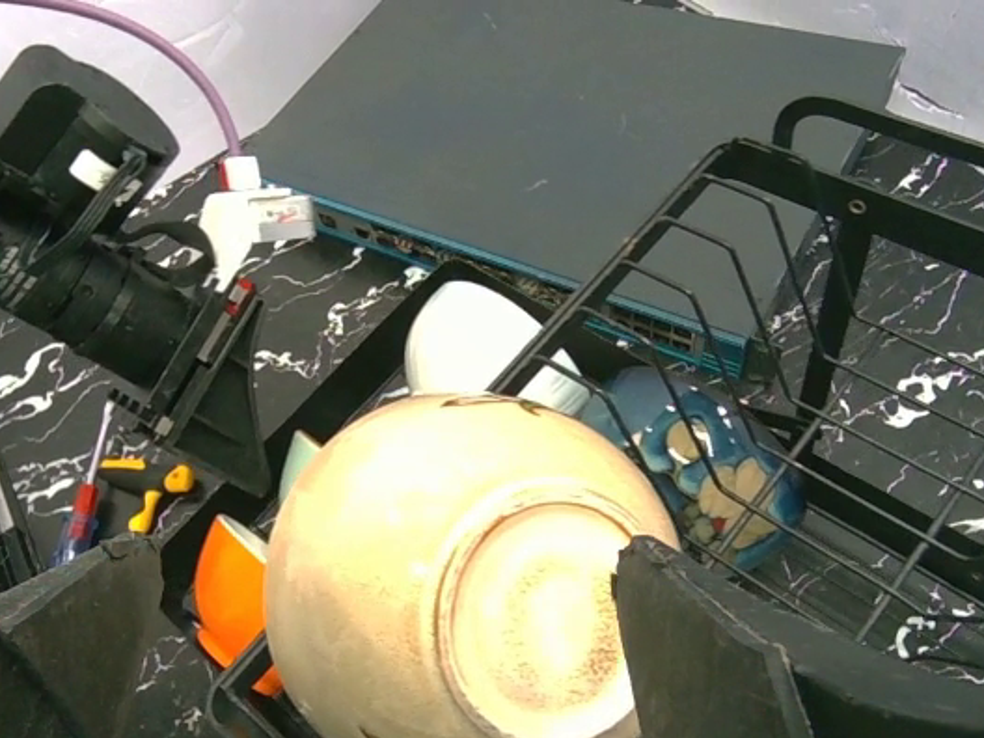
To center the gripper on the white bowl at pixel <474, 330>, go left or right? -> right
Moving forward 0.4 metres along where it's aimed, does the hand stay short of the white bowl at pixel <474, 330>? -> No
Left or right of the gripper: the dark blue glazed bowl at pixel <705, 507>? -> right
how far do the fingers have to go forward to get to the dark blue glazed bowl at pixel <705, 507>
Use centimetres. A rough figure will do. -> 14
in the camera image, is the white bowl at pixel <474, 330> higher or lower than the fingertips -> Higher
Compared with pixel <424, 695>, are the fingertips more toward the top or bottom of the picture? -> Top
